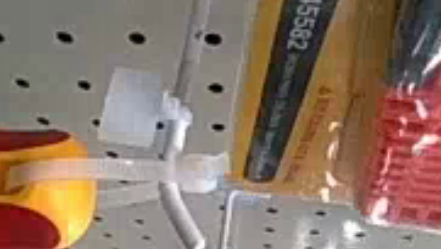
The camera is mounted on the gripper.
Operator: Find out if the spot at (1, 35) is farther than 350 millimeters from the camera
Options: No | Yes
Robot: No
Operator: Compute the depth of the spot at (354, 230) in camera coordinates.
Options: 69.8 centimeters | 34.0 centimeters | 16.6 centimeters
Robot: 34.0 centimeters
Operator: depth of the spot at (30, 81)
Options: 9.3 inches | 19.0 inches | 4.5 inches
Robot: 9.3 inches
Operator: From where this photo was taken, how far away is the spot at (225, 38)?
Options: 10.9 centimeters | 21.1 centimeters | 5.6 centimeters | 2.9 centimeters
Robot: 21.1 centimeters
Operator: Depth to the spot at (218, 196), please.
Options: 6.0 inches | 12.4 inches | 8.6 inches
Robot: 12.4 inches
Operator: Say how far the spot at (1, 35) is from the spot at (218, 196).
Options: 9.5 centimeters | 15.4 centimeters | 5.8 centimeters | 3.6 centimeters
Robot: 15.4 centimeters
